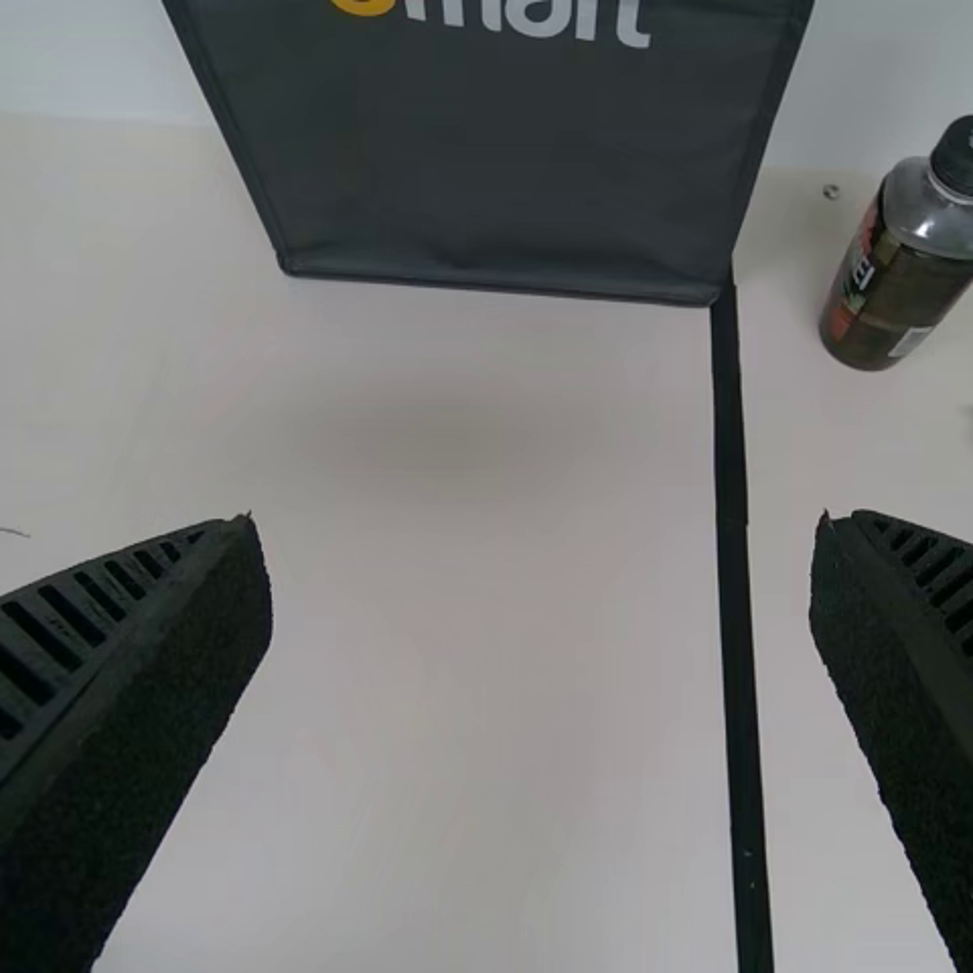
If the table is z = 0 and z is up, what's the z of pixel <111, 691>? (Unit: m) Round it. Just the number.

0.35

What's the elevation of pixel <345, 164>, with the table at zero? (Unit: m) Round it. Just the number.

0.10

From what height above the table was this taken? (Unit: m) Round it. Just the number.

0.43

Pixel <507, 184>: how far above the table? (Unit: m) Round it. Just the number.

0.09

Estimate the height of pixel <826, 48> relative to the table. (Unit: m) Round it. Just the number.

0.10

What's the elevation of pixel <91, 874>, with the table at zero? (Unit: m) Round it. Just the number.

0.35

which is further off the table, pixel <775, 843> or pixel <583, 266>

pixel <583, 266>

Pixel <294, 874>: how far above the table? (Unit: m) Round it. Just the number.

0.00

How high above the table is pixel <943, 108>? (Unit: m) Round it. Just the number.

0.06

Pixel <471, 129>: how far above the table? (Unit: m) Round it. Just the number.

0.13

